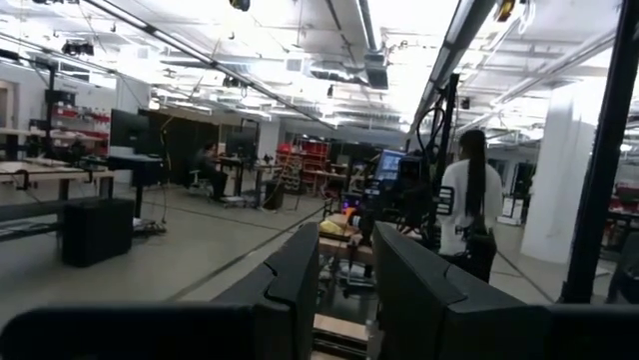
depth to the surface at (71, 95) (meters): 4.6
the surface at (141, 269) distance from lens (meters): 3.1
sensor-to-surface at (174, 112) distance (meters): 5.5
the surface at (538, 79) z distance from camera (meters): 4.5
the surface at (84, 260) camera depth (meters): 2.9
farthest of the surface at (133, 180) and the surface at (114, 91): surface at (114, 91)
range the surface at (114, 91) to the surface at (538, 79) (meters): 6.2
line length the surface at (141, 269) to the surface at (133, 180) (meters): 1.4
